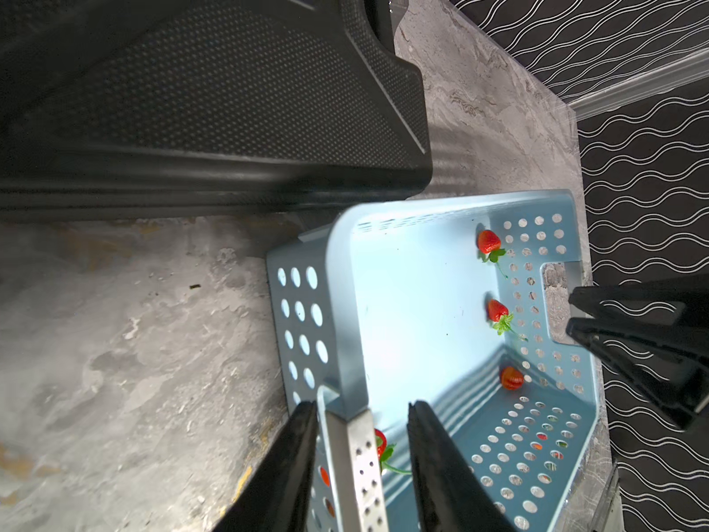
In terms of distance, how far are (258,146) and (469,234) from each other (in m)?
0.25

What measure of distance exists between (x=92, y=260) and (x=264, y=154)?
0.278 feet

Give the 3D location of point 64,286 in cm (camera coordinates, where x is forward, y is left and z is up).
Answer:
(12.0, 11.2, -0.7)

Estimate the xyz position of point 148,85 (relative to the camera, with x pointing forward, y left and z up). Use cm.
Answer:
(8.5, 5.8, 4.8)

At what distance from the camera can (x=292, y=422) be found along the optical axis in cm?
8.6

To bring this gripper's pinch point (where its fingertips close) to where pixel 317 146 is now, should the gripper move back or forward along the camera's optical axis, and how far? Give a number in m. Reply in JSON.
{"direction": "forward", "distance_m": 0.022}

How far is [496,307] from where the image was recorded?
1.050ft

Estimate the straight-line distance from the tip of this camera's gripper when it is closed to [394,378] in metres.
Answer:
0.14

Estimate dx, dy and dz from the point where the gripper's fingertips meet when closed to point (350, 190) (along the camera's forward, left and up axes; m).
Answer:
(0.040, 0.006, 0.080)

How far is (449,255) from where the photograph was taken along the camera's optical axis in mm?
277

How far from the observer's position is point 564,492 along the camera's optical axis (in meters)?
0.22

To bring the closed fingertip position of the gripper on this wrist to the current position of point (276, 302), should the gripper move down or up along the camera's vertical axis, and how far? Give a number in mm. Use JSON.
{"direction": "up", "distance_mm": 29}

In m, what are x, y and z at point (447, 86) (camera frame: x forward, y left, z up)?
(0.305, -0.098, 0.178)

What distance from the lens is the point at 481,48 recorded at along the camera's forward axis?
0.36 m

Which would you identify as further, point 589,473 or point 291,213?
point 589,473

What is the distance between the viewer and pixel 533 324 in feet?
1.04

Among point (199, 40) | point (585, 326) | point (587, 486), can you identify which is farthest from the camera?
point (587, 486)

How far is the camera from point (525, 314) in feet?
1.05

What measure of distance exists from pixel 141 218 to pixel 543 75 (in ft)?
2.21

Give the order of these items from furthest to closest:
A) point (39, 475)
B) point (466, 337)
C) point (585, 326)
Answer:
point (466, 337), point (585, 326), point (39, 475)

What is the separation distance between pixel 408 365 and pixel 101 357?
0.19 metres

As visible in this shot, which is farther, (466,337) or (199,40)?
(466,337)

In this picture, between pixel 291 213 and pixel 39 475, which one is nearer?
pixel 39 475

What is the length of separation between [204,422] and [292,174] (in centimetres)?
11.9

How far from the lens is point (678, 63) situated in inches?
20.35

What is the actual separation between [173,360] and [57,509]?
0.186ft

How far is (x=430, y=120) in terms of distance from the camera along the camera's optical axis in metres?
0.28
